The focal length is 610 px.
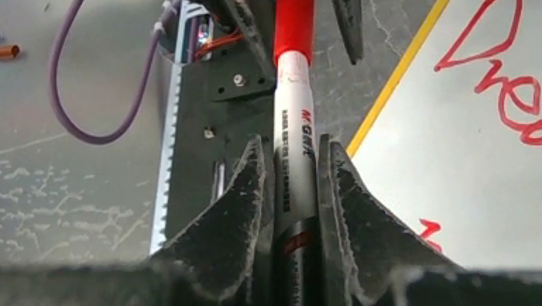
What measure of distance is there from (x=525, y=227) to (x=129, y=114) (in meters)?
0.419

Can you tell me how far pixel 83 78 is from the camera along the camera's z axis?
0.650 meters

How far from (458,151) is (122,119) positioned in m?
0.387

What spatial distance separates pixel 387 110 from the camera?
1.089ft

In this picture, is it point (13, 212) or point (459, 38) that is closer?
point (459, 38)

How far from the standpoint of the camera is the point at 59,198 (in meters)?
0.591

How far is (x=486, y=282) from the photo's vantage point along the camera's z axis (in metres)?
0.034

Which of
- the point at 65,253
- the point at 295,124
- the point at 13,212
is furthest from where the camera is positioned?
the point at 13,212

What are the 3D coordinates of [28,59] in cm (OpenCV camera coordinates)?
(-27.4, -10.7, 70.2)

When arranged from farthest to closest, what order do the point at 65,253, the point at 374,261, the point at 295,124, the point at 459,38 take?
the point at 65,253, the point at 459,38, the point at 295,124, the point at 374,261

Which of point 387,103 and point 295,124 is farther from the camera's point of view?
point 387,103

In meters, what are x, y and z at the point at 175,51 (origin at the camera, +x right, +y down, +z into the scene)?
(-0.093, -0.101, 0.601)

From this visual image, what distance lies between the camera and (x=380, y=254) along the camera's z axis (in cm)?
7.9

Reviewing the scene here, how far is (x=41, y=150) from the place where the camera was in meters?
0.630

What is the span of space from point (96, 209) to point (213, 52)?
0.577 feet

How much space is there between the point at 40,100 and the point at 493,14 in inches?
20.70

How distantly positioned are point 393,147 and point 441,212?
0.150ft

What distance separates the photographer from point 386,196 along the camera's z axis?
34.0cm

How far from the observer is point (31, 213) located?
1.969ft

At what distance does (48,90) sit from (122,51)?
0.085 metres

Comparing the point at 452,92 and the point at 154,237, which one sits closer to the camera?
the point at 452,92

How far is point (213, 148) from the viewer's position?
1.734ft

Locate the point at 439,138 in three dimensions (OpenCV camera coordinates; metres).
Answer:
(0.085, -0.007, 0.302)
